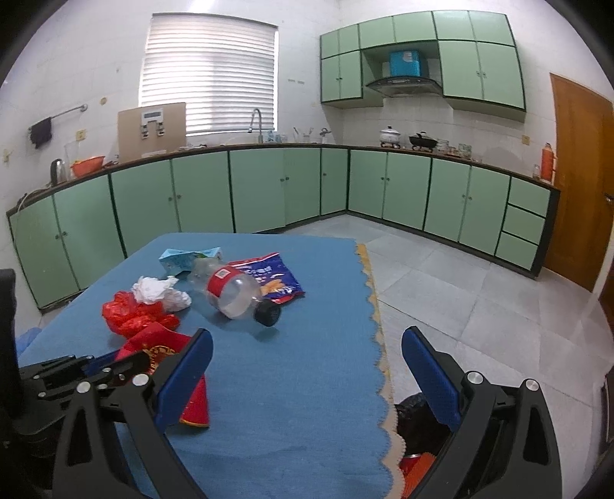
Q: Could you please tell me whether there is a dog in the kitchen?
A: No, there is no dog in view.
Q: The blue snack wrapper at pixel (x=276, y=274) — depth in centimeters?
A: 37.8 centimetres or so.
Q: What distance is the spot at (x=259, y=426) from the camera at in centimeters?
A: I'd say 15.9 centimetres.
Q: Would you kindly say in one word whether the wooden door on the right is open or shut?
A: Shut
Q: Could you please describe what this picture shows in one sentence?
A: Robot grippers are at a blue-covered table with a clear plastic bottle, wrappers and other litter on it, in a kitchen with green cabinets and a tiled floor.
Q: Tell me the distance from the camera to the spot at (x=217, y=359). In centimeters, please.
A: Approximately 22.4 centimetres.
